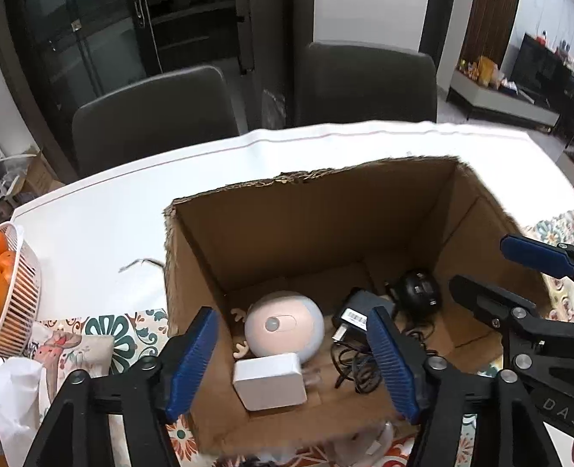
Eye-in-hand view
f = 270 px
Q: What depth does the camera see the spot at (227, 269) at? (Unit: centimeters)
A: About 23.4 centimeters from the camera.
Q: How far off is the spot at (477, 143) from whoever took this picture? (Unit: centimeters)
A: I'd say 45.3 centimeters.
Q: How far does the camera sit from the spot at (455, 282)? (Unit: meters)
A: About 0.120 meters.
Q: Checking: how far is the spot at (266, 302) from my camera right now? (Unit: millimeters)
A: 228 millimeters.
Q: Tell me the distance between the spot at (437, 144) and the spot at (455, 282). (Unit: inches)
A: I get 16.8 inches.
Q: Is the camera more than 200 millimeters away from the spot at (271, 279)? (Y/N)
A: Y
